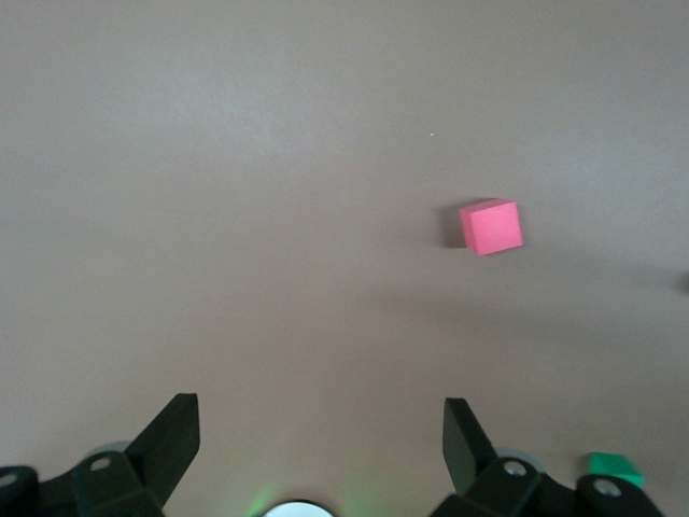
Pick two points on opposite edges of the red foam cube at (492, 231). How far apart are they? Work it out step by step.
Real size ~ 6.7 cm
Endpoints: (486, 202), (497, 251)
Size in pixels = sqrt((497 - 486)**2 + (251 - 202)**2) = 50 px
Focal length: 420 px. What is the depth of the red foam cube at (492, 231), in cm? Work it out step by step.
Distance = focal length * real size / size in pixels = 420 * 6.7 / 50 = 56.3 cm
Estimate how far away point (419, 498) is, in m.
0.71
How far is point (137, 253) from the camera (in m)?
0.63
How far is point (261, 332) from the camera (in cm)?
65.1
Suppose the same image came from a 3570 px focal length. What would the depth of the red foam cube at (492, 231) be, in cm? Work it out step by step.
Distance = focal length * real size / size in pixels = 3570 * 6.7 / 50 = 478.4 cm
